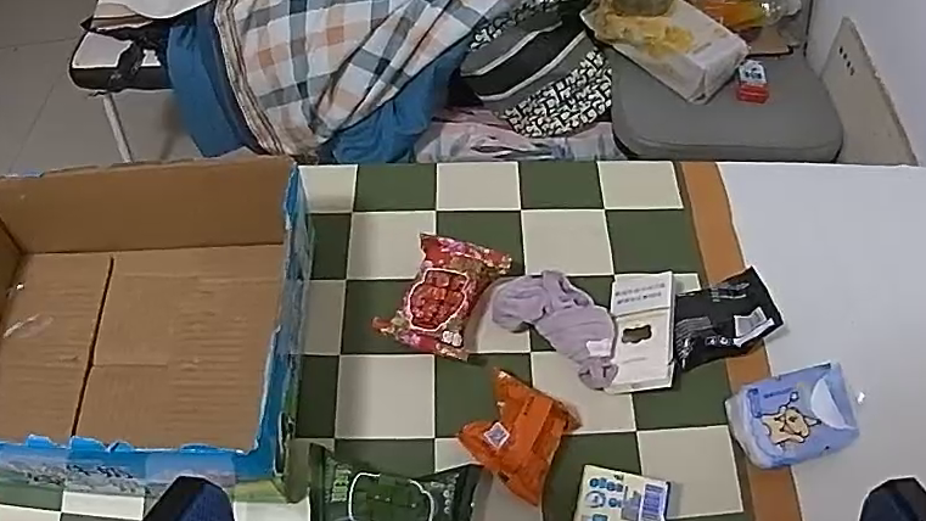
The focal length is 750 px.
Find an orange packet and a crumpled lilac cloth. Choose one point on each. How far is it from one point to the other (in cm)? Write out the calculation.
Orange packet: at (521, 435), depth ≈ 54.7 cm
Crumpled lilac cloth: at (563, 319), depth ≈ 61.5 cm
Gap in the image plane ≈ 8.8 cm
Depth gap = 61.5 − 54.7 = 6.8 cm
Straight-line distance = √(gap in the image plane² + depth gap²) = √(8.8² + 6.8²) = 11.1 cm
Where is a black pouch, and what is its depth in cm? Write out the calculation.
Location: (725, 311)
Edge pixels: (705, 287), (731, 357)
Span in the image = √((731 − 705)² + (357 − 287)²) = 75 px
True span ≈ 6.7 cm
Distance = focal length × true span ÷ span in the image = 750 × 6.7 ÷ 75 = 67.0 cm
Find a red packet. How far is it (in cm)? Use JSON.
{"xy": [439, 295], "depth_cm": 63.5}
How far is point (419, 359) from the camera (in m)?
0.627
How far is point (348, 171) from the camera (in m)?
0.737
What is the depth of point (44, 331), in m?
0.596
